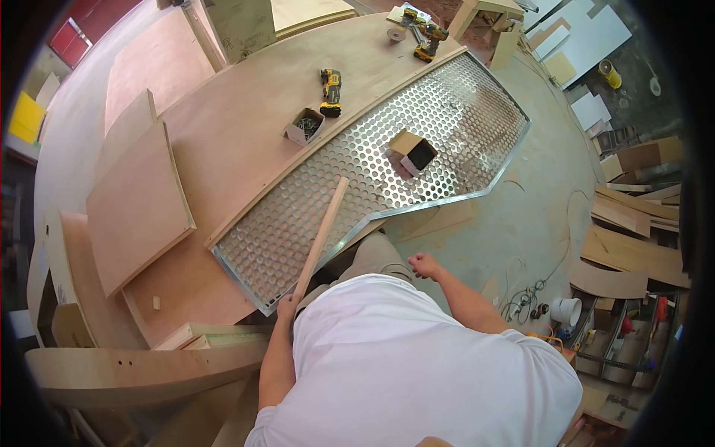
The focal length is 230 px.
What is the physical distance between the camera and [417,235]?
4.817 ft

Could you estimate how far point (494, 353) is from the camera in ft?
0.58

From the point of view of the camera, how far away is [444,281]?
56.1 centimetres

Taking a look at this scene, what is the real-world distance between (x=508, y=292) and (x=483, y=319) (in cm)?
166.5

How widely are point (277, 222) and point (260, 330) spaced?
50.9 centimetres

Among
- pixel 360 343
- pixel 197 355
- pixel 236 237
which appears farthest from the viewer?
pixel 236 237

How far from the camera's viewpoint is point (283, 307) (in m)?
0.67

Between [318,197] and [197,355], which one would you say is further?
[318,197]

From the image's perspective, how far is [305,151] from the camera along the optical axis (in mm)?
826

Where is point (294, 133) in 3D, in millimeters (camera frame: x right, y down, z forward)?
(-195, -322, 784)

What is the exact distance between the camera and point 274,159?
837 millimetres

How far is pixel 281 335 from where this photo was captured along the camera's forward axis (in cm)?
53.3

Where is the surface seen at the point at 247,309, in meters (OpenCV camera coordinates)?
(-0.384, 0.340, 0.774)

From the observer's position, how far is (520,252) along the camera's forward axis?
157.6cm

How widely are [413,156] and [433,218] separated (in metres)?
0.71

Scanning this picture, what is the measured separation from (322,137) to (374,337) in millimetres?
745

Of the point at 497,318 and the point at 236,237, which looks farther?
the point at 236,237

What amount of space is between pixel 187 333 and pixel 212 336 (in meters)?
0.09

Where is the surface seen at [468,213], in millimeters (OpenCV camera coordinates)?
(894, -53, 1529)

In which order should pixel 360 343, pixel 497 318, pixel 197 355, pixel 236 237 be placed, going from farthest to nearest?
1. pixel 236 237
2. pixel 197 355
3. pixel 497 318
4. pixel 360 343

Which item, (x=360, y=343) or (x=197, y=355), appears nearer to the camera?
(x=360, y=343)

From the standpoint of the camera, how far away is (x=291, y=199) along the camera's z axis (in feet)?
2.77

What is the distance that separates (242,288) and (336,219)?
17.47 inches
